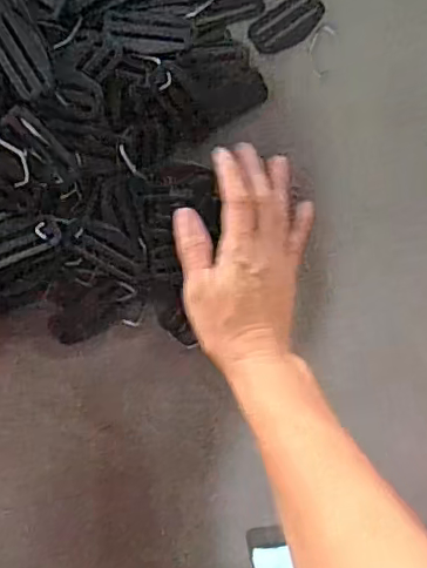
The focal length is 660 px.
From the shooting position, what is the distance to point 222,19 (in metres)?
0.460

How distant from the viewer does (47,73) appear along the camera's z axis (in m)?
0.422

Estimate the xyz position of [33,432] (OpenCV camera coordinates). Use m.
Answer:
(-0.128, 0.105, 0.466)

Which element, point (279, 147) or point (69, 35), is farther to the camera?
point (279, 147)

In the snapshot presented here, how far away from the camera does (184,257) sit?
432 millimetres

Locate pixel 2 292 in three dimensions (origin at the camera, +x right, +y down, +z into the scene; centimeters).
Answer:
(-14.4, 0.6, 44.6)

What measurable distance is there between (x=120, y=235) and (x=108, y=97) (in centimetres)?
9.3

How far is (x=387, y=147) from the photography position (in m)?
0.499

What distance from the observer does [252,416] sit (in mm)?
391

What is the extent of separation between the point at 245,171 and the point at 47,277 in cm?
15.5

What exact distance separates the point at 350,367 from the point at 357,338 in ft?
0.072

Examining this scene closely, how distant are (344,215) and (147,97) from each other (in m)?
0.169

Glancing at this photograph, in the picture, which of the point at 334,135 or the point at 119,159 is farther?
the point at 334,135

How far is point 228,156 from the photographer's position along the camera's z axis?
17.99 inches

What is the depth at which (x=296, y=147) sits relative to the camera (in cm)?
48.6

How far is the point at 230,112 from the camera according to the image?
18.41 inches

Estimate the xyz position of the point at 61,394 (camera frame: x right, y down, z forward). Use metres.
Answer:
(-0.108, 0.079, 0.470)

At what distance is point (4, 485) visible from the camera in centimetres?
46.3

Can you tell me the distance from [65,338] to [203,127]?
0.583ft

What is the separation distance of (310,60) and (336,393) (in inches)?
9.58
